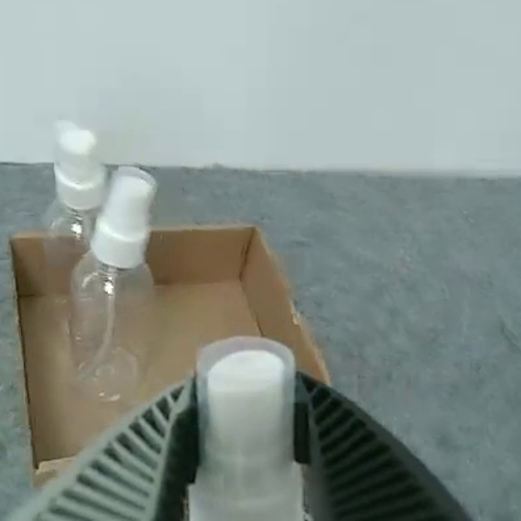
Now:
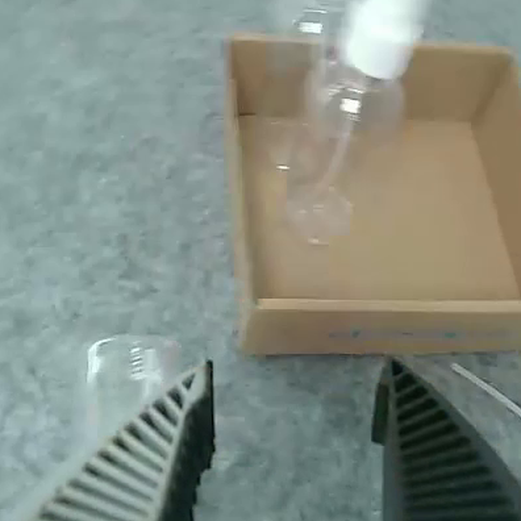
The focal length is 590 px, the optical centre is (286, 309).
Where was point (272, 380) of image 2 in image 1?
out of view
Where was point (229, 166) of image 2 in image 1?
[18, 344]
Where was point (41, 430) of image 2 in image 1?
out of view
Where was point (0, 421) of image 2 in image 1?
out of view
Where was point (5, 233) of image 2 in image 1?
out of view
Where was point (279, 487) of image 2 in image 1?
out of view
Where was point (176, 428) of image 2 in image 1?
out of view
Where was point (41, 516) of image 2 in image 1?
on the gripper
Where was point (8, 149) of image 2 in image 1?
out of view
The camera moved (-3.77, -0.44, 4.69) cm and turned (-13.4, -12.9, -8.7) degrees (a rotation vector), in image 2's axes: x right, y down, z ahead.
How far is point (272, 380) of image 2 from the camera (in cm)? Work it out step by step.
In image 1: out of view, so can't triangulate
Depth: about 26.0 cm
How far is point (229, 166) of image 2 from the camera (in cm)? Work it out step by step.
In image 1: (18, 344)
Lens distortion: small
Corrected for the turn = (18, 344) rotated by (13.4, 12.9, 8.7) degrees = (170, 178)
Disparity in x = 170 - 229 = -59 px
Pixels from centre = 170 - 286 = -116 px
Depth = (focal length * move right - pixels from centre * move ahead) / disparity = (590 * (-3.77) - (-116) * 4.69) / (-59) = (-2224.3 - (-544.04)) / (-59) = -1680.26 / (-59) = 28.5 cm
